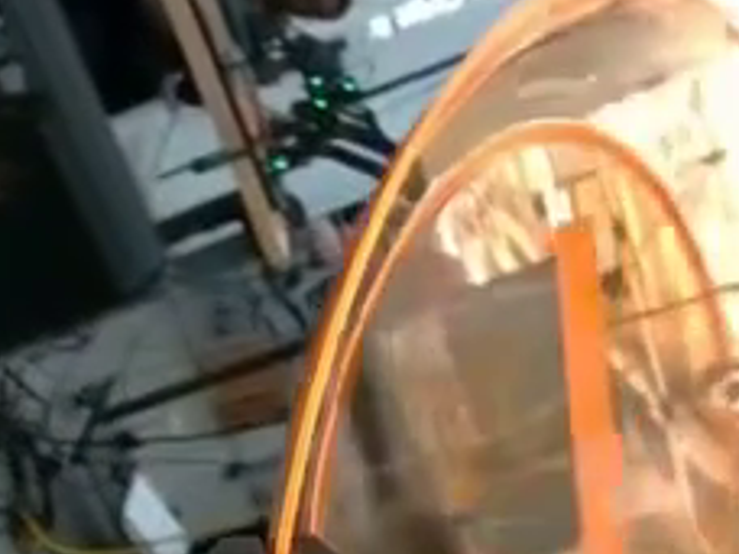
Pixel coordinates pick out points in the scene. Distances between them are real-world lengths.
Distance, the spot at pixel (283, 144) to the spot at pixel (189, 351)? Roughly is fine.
72 cm
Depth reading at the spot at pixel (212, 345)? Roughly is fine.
327 cm
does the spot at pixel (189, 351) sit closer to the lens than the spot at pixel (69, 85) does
no
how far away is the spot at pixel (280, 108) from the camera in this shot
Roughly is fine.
297 cm
